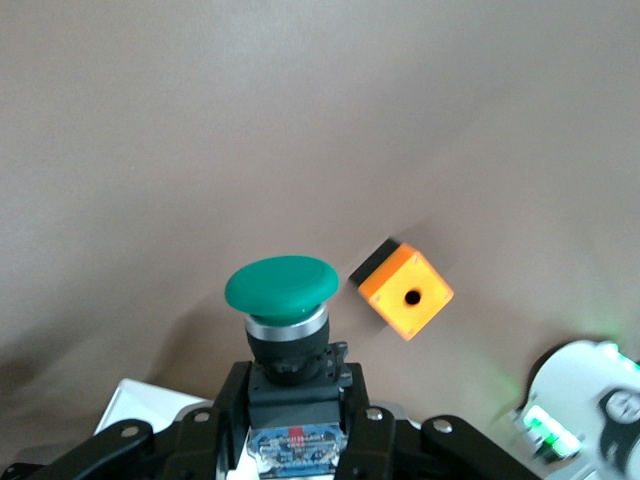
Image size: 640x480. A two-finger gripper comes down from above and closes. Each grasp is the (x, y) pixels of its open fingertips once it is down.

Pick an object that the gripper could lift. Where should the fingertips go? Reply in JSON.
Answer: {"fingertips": [[372, 314], [427, 259]]}

